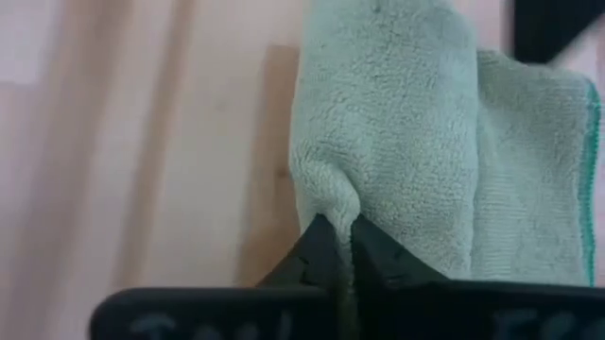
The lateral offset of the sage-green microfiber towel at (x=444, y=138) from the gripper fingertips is 4.4 cm to the right.
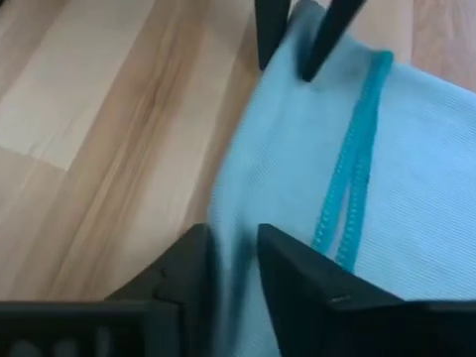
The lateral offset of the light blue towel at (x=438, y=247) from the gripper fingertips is 8.3 cm to the right.
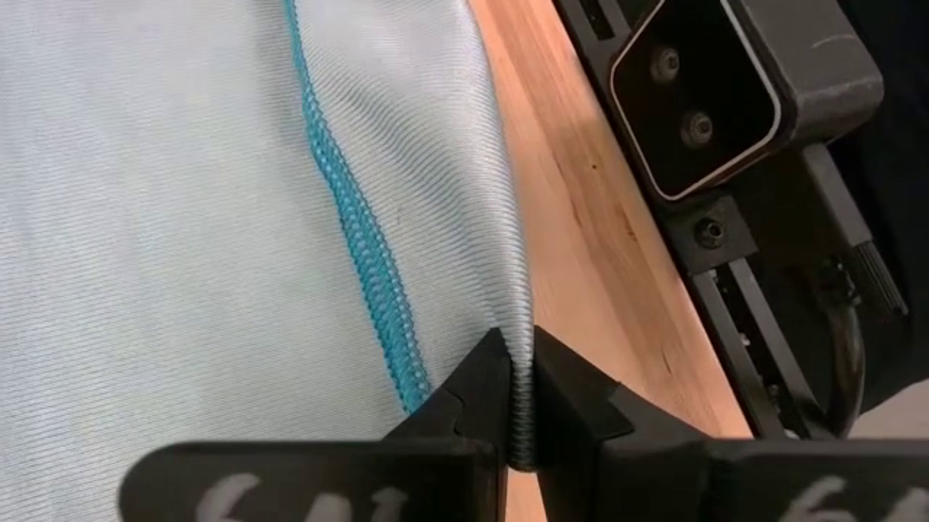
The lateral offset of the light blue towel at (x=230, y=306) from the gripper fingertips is 7.2 cm to the left.
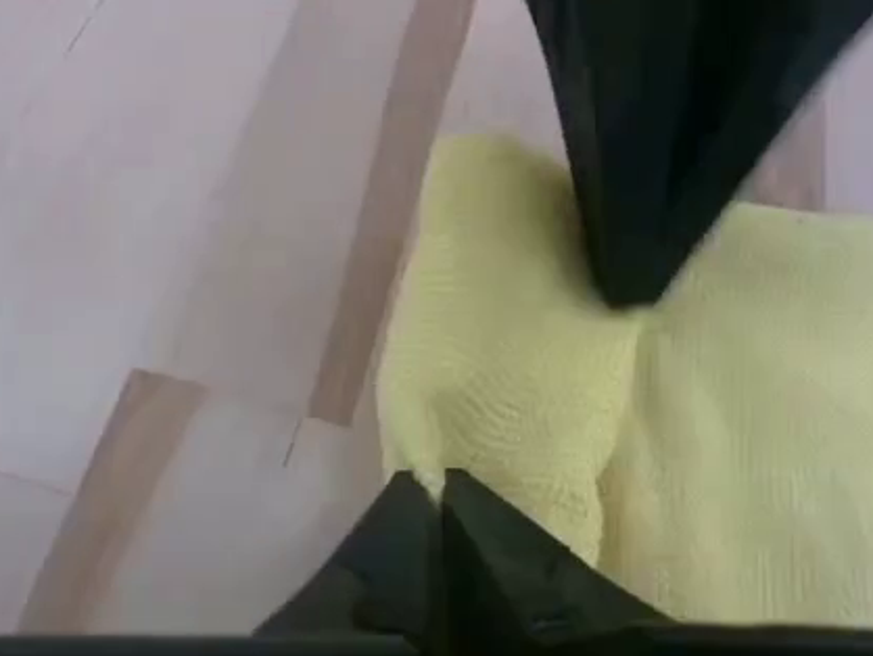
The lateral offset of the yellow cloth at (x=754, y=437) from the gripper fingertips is 6.5 cm to the right.
